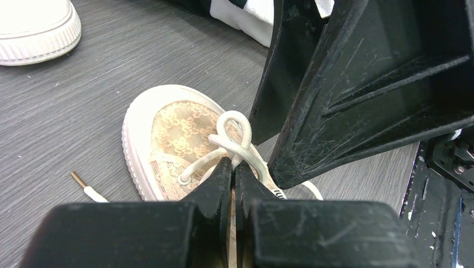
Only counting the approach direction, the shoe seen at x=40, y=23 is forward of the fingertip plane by 125 mm.
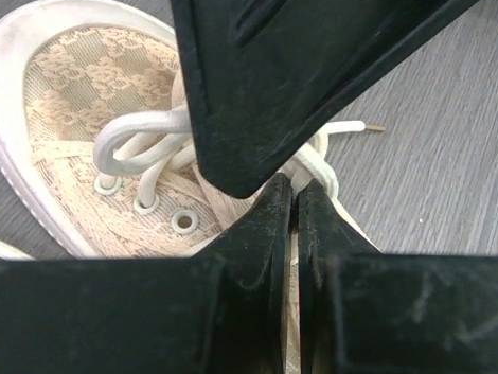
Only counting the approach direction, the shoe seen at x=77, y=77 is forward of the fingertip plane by 48 mm.
